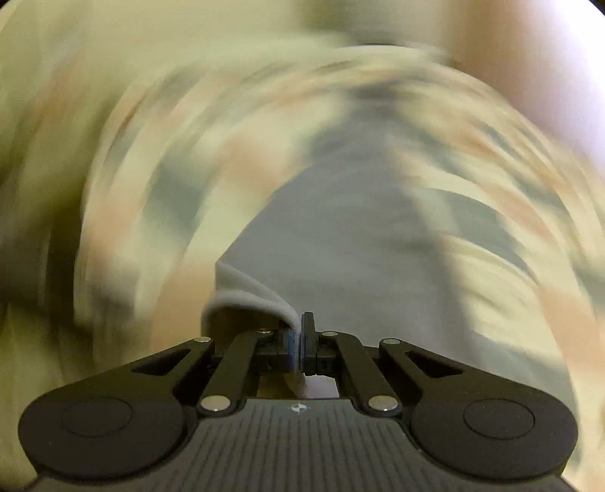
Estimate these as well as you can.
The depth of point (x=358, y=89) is 23.5 inches.
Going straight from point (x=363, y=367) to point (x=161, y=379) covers 2.2 inches.
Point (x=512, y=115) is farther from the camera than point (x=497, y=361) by 21.0 inches.
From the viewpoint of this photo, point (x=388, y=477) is 1.4 inches away.
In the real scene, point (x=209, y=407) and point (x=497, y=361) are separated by 11.4 inches, point to point.
